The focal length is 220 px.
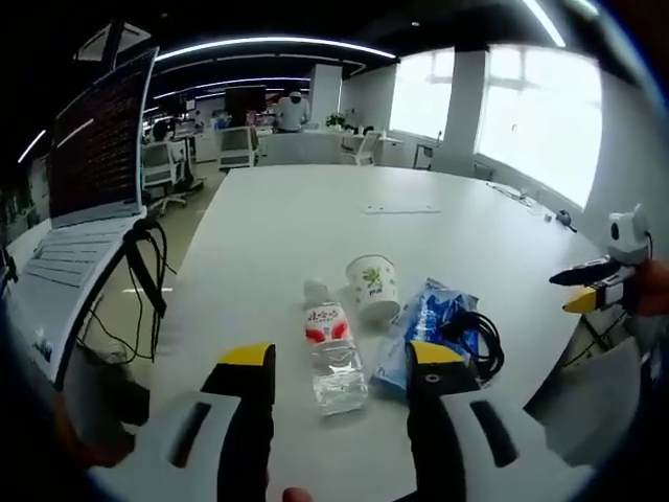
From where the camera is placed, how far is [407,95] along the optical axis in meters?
3.487

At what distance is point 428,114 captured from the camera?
314.0 centimetres

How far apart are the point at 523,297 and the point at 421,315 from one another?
0.288m

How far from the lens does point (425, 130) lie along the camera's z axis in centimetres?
327.7

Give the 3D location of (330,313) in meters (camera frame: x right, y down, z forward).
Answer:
(-0.011, 0.070, 0.235)

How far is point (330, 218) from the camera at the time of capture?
554 millimetres

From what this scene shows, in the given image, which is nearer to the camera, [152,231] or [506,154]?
[152,231]

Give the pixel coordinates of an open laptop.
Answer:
(78, 209)

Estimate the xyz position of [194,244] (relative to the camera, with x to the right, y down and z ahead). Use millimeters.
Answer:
(-316, -11, 402)

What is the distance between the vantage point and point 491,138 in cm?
212.9

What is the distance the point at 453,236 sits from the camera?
540mm

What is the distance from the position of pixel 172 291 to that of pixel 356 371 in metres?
0.316

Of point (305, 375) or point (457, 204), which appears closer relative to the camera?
point (305, 375)

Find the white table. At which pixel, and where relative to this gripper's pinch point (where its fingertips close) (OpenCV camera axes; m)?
(314,220), offset (-0.064, -0.122, 0.412)

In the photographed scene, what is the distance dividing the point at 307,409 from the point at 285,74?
7210mm

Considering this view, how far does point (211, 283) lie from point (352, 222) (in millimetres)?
357

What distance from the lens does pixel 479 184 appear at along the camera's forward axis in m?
1.289

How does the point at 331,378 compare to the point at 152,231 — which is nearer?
the point at 331,378

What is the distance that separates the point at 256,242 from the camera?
0.434m
